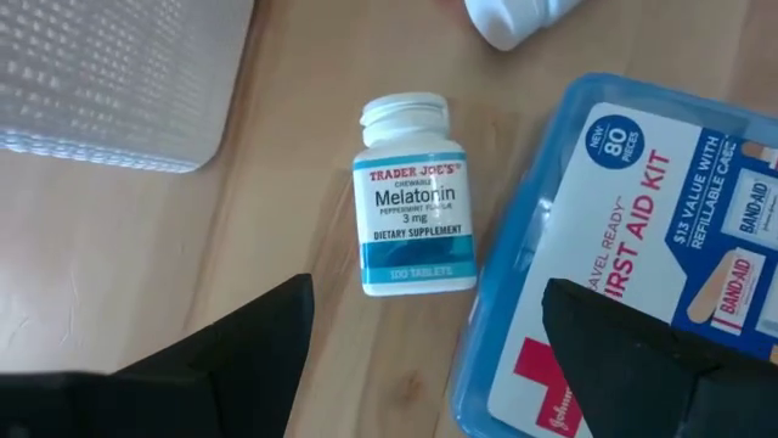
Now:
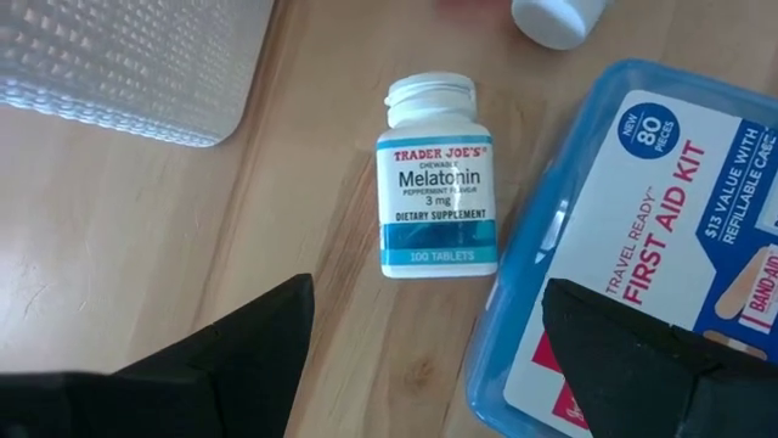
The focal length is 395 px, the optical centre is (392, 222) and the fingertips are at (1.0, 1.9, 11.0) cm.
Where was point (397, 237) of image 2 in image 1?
[376, 256]
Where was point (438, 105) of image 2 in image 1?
[411, 124]
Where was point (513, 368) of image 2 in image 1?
[496, 379]
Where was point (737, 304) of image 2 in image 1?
[708, 308]
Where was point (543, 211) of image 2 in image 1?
[520, 223]
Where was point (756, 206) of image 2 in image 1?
[721, 211]
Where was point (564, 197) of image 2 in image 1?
[538, 209]
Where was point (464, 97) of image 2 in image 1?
[437, 115]
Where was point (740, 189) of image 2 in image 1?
[705, 195]
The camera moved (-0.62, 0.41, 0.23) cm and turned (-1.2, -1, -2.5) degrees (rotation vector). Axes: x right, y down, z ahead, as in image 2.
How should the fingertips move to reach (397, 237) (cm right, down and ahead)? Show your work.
In image 1: (376, 256)
Lens distortion: small
Corrected for the turn = (376, 256) rotated by (1.2, 1, 2.5) degrees = (382, 247)
Parallax in x = 382 - 397 = -15 px
Pixels from centre = 382 - 392 = -10 px
Depth = (focal length * move right - pixels from centre * move ahead) / parallax = (395 * (-0.62) - (-10) * 0.23) / (-15) = (-244.9 - (-2.3)) / (-15) = -242.6 / (-15) = 16.2 cm
Right of the camera = (x - centre x) * depth / focal length = (397 - 392) * 16.2 / 395 = 0.2 cm
Down from the camera = (y - centre y) * depth / focal length = (237 - 222) * 16.2 / 395 = 0.6 cm
Offset = (right, down, depth) - fingertips = (0.2, 0.6, 16.2) - (1.0, 1.9, 11.0) = (-0.8, -1.3, 5.2) cm
Between the fingers? no
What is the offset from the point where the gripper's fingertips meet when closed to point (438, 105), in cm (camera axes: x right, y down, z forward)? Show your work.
In image 1: (411, 124)
Lens distortion: small
Corrected for the turn = (411, 124) rotated by (1.2, 1, 2.5) degrees = (423, 116)
Parallax in x = 423 - 438 = -15 px
Pixels from centre = 423 - 392 = 31 px
Depth = (focal length * move right - pixels from centre * move ahead) / parallax = (395 * (-0.62) - 31 * 0.23) / (-15) = (-244.9 - 7.13) / (-15) = -252.03 / (-15) = 16.8 cm
Right of the camera = (x - centre x) * depth / focal length = (438 - 392) * 16.8 / 395 = 2.0 cm
Down from the camera = (y - centre y) * depth / focal length = (105 - 222) * 16.8 / 395 = -5.0 cm
Offset = (right, down, depth) - fingertips = (2.0, -5.0, 16.8) - (1.0, 1.9, 11.0) = (1.0, -6.9, 5.8) cm
Between the fingers? no
